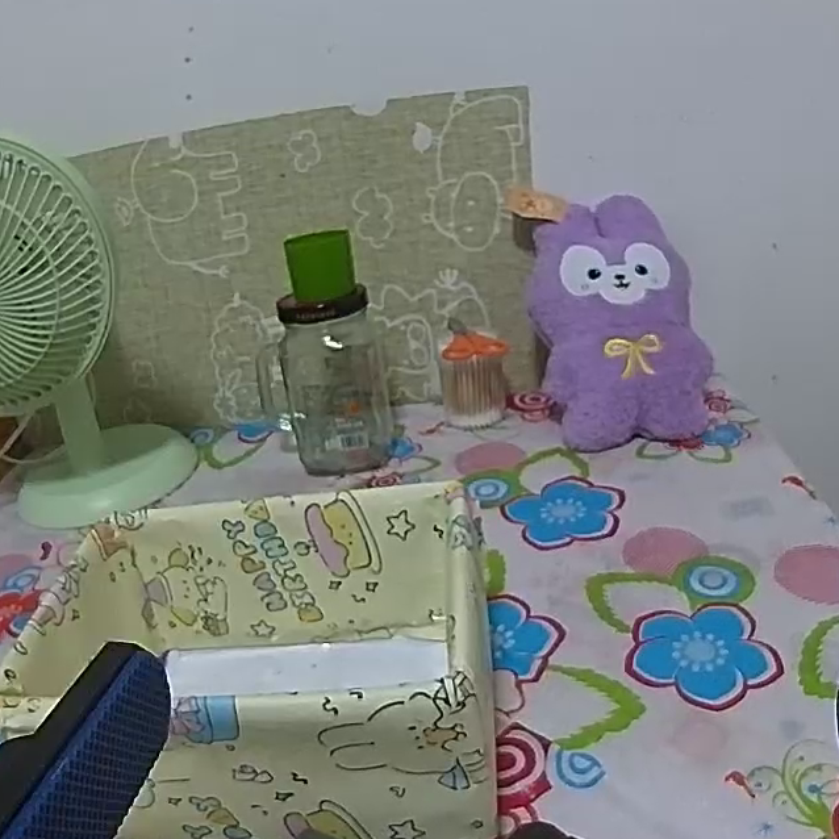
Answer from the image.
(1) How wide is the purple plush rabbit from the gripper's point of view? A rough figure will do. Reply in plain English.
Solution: Maybe 12 centimeters.
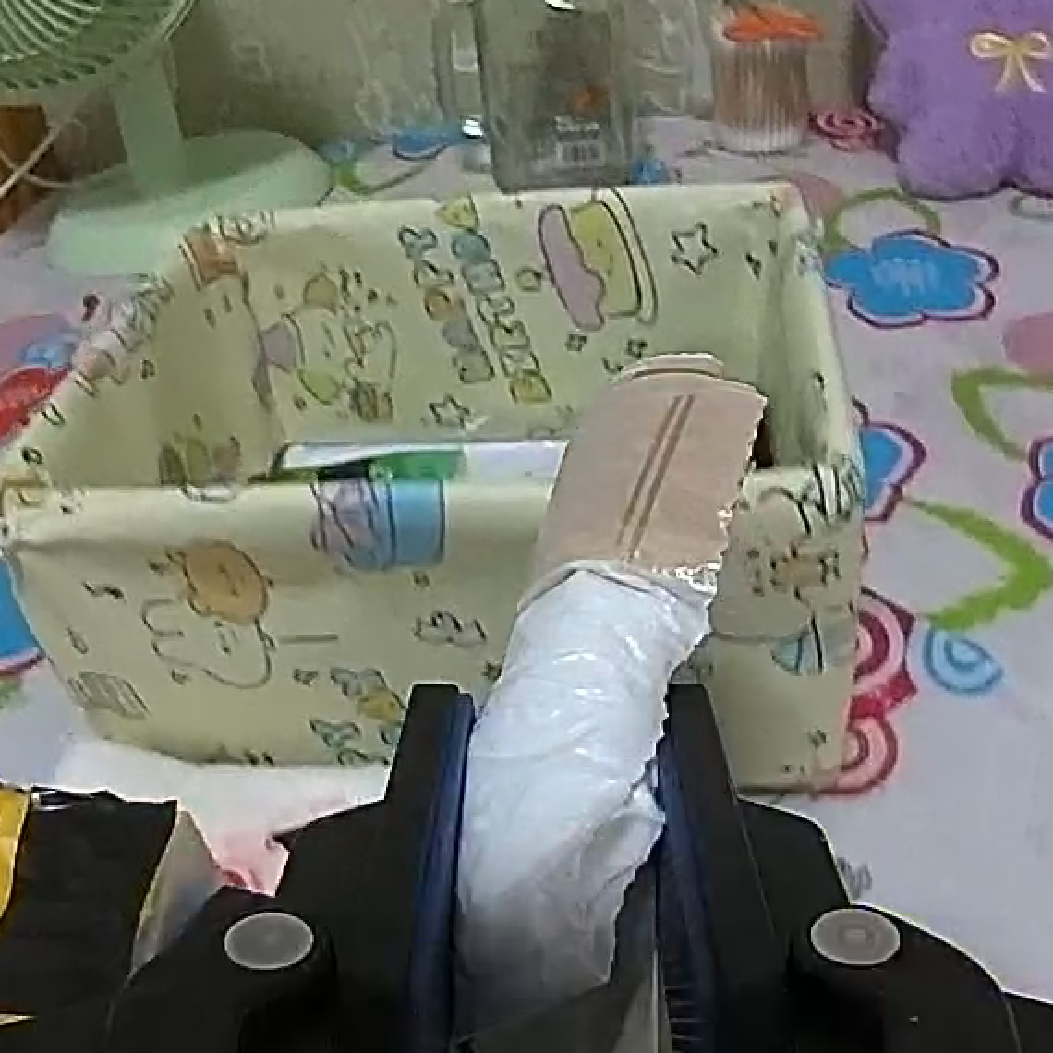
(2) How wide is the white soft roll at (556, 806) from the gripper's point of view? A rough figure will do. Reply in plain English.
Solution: Maybe 2 centimeters.
